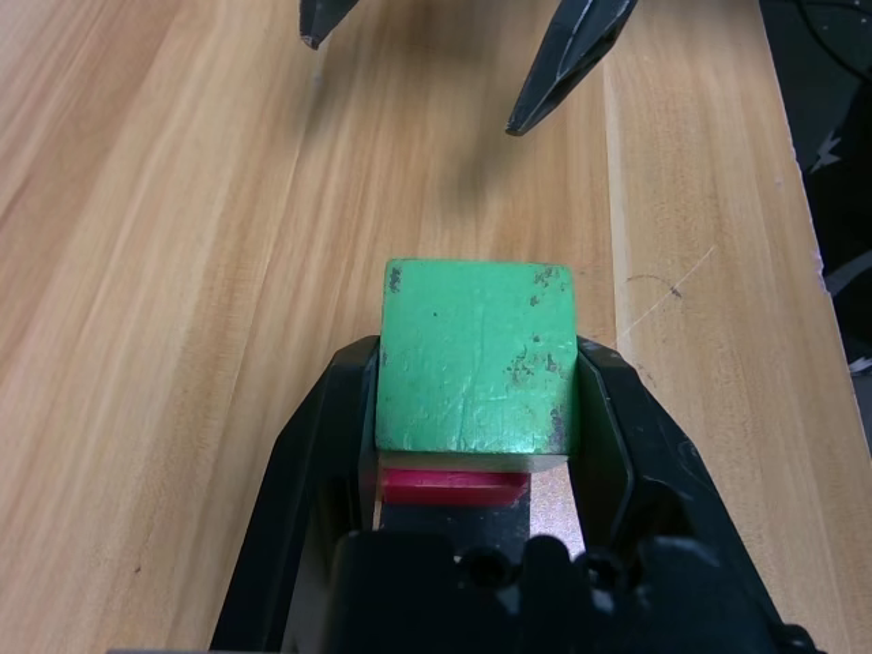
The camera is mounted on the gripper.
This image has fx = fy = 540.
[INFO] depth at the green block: 10.7 cm
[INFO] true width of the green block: 3.9 cm
